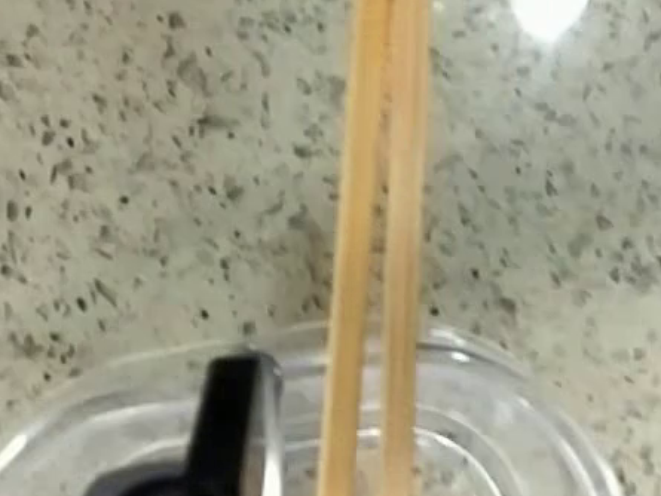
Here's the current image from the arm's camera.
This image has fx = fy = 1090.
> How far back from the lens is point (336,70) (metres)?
I'd say 0.278 m.
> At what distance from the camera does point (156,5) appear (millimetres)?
Looks like 282 mm.
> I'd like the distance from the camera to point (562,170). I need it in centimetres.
I'd say 27.2 cm.
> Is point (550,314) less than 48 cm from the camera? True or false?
true
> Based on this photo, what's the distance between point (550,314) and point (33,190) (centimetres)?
Somewhere around 13.1 cm.
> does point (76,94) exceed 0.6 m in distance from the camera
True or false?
false
